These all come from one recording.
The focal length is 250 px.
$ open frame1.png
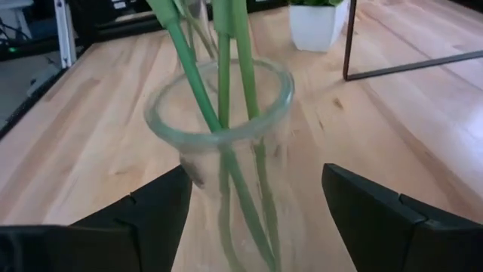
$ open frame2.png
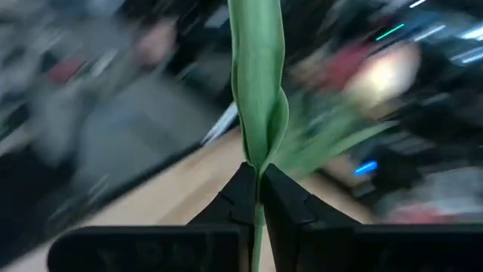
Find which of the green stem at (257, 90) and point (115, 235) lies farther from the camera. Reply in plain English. The green stem at (257, 90) is the farther one.
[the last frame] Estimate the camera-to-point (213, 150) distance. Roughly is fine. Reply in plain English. I'd say 49 cm.
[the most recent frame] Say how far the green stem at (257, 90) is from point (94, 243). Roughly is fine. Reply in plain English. roughly 8 cm
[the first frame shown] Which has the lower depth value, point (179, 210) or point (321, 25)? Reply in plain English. The nearer one is point (179, 210).
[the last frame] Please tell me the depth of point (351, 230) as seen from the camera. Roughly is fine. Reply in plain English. The camera is 4 cm from point (351, 230).
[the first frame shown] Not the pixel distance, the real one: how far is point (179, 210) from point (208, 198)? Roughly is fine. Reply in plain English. 13 cm
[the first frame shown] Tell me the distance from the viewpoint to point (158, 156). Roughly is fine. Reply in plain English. Depth: 26 cm.
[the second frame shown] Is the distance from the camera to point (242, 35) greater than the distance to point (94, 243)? yes
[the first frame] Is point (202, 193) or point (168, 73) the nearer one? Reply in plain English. Point (202, 193), it seems.
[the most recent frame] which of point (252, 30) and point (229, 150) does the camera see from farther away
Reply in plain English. Point (229, 150), I'd say.
